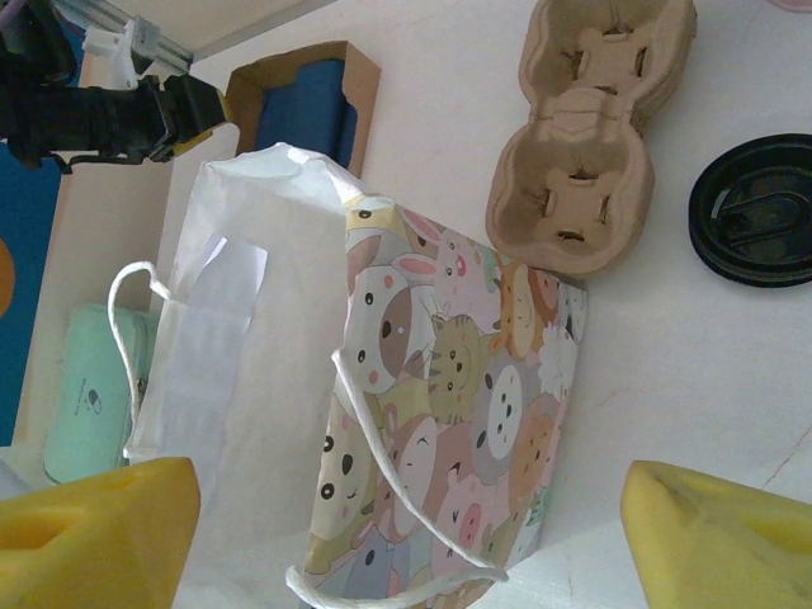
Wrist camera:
If a person described the tan pulp cup carrier as being to the left of the black lid here, did they get it right? yes
If a vertical crop line were drawn between the tan pulp cup carrier and the black lid, which side, right or left, should you keep to retain the black lid? right
Pulling the bag at (244, 399) toward the side edge of the photo it's closest to: left or right? left
Suppose you tipped the photo onto its side so its top edge faced right. Which of the black lid or the tan pulp cup carrier would sit nearer the right edge? the tan pulp cup carrier
